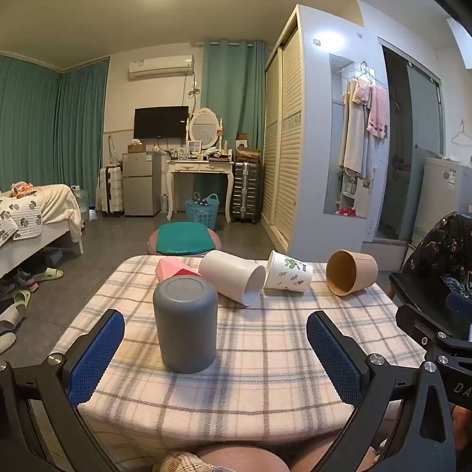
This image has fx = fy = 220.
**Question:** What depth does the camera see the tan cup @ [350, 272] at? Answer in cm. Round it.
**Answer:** 43 centimetres

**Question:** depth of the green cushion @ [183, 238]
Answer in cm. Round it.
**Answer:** 77 centimetres

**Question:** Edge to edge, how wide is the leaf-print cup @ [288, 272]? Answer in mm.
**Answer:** 59 millimetres

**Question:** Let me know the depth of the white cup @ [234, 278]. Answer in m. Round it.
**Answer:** 0.35 metres

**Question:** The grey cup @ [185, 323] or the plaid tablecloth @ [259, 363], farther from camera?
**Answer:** the plaid tablecloth

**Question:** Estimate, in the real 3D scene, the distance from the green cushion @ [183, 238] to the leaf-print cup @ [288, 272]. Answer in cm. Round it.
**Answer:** 47 centimetres

